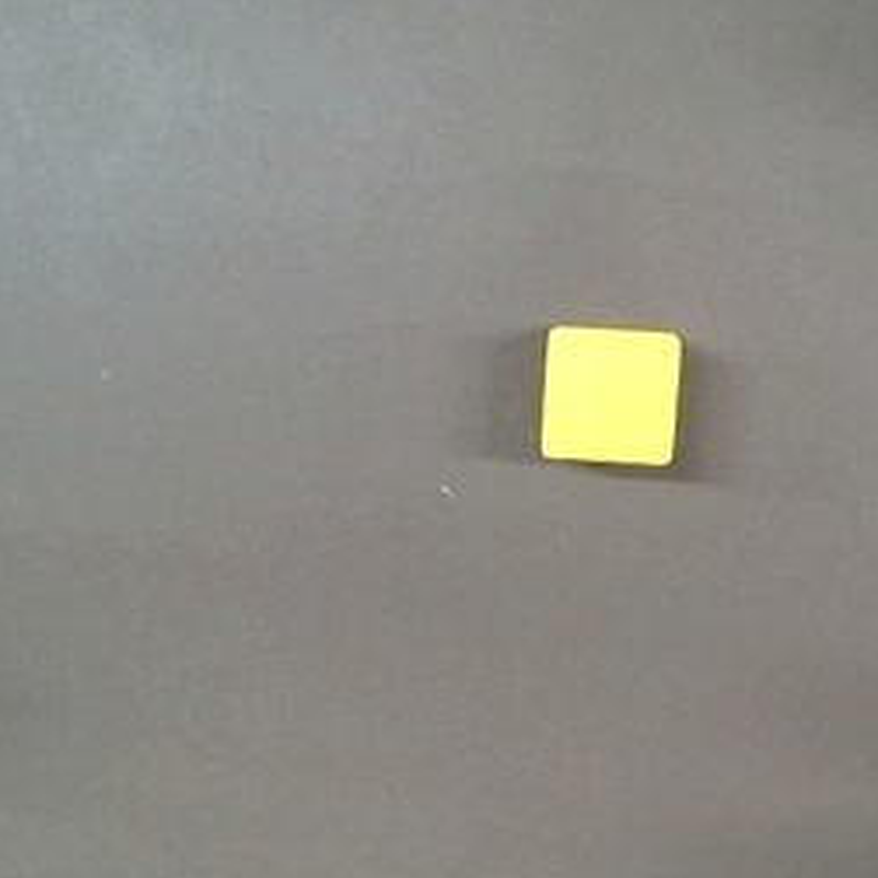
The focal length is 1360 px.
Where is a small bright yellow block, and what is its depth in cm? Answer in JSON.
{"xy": [606, 383], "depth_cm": 51.8}
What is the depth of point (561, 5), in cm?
53.7
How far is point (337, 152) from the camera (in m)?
0.548
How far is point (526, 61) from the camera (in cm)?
54.1
